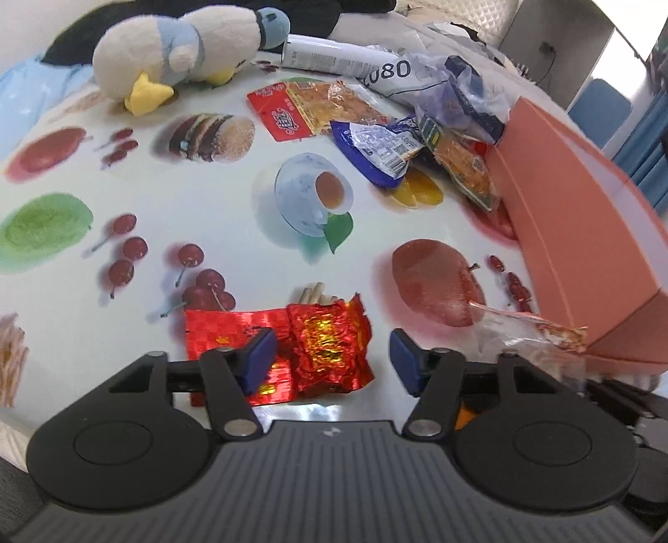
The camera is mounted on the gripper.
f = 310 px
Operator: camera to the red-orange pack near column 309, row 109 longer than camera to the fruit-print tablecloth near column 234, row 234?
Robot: Yep.
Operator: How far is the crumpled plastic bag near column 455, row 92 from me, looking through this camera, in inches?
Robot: 14.1 in.
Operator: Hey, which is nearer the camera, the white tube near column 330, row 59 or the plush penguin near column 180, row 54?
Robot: The plush penguin.
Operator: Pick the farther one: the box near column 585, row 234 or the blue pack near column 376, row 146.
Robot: The blue pack.
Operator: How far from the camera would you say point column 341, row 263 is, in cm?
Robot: 21.8 cm.
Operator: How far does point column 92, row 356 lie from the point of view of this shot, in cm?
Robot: 12.5 cm.
